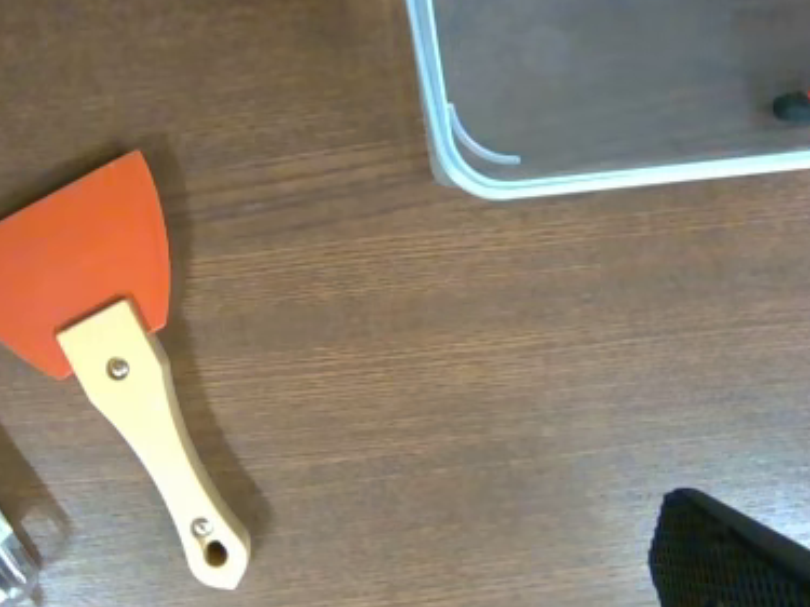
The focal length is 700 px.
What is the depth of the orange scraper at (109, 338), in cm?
29.3
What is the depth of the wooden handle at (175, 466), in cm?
29.2
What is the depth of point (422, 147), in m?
0.298
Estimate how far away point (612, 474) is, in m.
0.301
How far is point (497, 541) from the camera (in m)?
0.304
